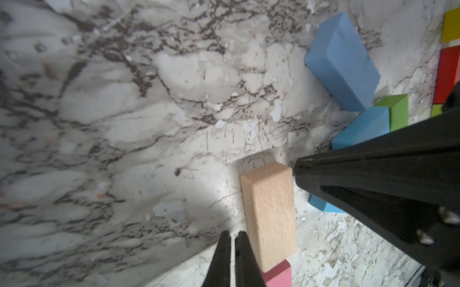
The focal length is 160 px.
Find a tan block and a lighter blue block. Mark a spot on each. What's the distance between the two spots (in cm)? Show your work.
Tan block: pixel (267, 187), depth ~ 8.9 cm
Lighter blue block: pixel (339, 62), depth ~ 10.0 cm
Difference across the image ~ 8.5 cm
Depth difference = 10.0 - 8.9 = 1.1 cm
Straight-line distance = sqrt(difference across the image**2 + depth difference**2) = sqrt(8.5**2 + 1.1**2) = 8.6 cm
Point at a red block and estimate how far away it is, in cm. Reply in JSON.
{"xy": [278, 277], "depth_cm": 10.8}
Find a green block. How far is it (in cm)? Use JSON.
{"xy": [396, 102], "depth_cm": 14.3}
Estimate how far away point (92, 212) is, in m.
0.071
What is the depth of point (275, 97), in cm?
10.2
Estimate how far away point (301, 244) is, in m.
0.140
